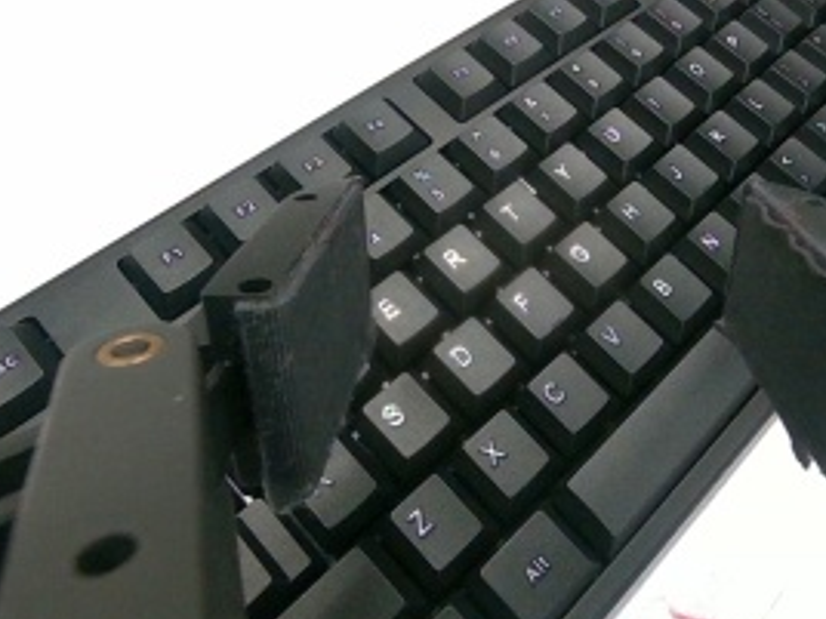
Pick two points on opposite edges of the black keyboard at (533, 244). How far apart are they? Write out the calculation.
Actual span ≈ 13.1 cm
Edges: (421, 59), (692, 507)
Apparent span = sqrt((692 - 421)^2 + (507 - 59)^2) = 524 px
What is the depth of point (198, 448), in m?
0.06
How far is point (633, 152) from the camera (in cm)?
17.2
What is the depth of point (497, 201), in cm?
16.0
